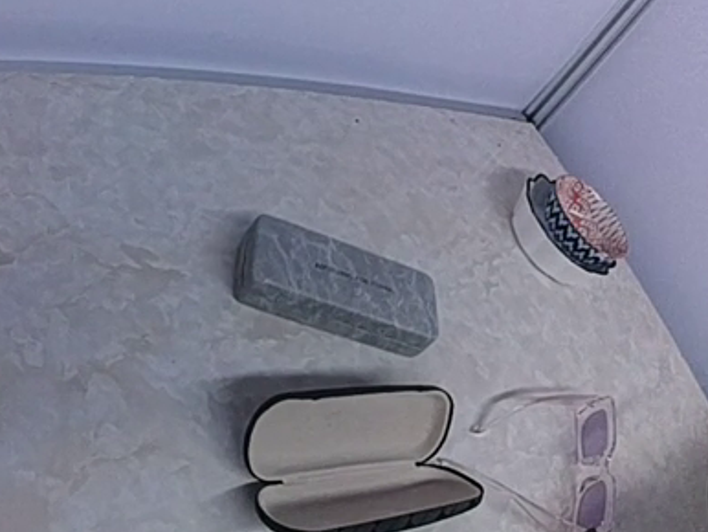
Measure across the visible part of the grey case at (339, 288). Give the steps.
Physical span ~ 7.1 cm
Edges: (325, 331), (353, 246)
Span in the image = sqrt((353 - 325)**2 + (331 - 246)**2) = 89 px
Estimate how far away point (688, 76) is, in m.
0.763
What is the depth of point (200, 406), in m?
0.407
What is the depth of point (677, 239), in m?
0.799
